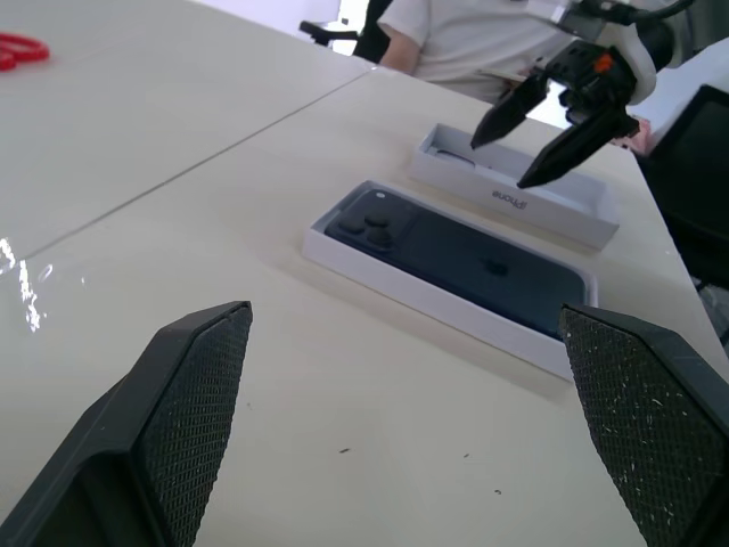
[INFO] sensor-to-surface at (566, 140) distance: 319 mm
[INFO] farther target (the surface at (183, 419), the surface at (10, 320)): The surface at (10, 320)
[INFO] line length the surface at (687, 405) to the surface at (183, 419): 74 mm
